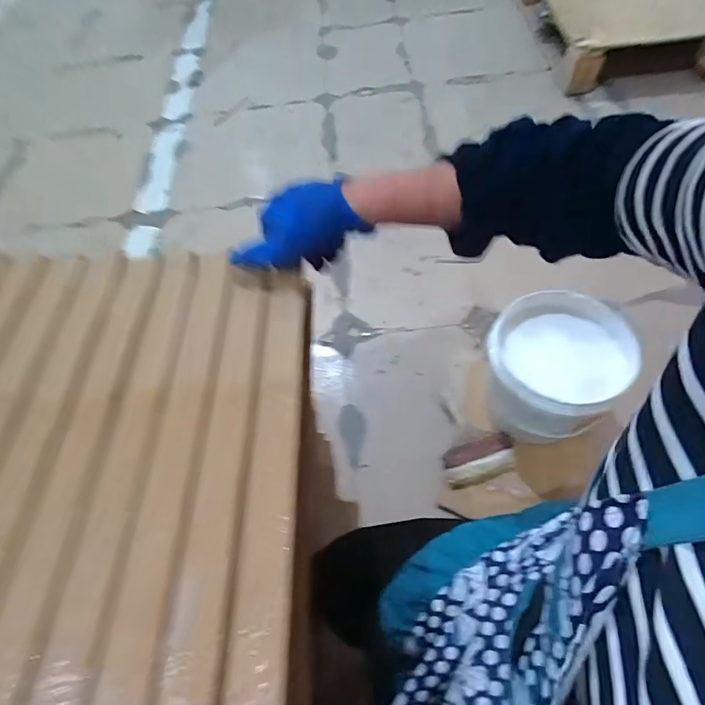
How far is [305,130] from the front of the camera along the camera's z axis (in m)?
1.321

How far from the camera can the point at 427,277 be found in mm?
1022

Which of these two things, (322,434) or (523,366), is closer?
(523,366)

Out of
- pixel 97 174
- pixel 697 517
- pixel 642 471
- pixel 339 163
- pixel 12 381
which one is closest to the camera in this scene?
pixel 697 517

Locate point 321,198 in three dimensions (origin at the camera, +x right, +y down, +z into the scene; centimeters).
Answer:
(-2.9, -14.4, 40.7)

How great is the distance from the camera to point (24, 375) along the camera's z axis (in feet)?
1.264

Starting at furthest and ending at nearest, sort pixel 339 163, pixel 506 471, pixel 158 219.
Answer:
1. pixel 339 163
2. pixel 158 219
3. pixel 506 471

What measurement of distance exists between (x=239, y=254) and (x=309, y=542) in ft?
1.666

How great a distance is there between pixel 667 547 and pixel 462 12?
2011mm

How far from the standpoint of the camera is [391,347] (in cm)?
93.1

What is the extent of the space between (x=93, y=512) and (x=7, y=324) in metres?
0.191

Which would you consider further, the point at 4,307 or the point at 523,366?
the point at 523,366

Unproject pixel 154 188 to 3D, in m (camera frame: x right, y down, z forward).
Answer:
(-0.594, -0.492, 1.297)

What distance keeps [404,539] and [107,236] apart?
112.5cm

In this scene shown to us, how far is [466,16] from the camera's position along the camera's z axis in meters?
1.651

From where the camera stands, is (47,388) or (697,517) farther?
(47,388)

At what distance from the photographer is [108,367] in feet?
1.285

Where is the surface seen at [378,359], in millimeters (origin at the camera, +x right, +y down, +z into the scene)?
(56, 15, 922)

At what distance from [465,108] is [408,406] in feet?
3.335

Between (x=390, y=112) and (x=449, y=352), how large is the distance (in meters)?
0.861

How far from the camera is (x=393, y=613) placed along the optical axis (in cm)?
50.2

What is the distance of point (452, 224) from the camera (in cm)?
39.4

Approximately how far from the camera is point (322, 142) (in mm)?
1305
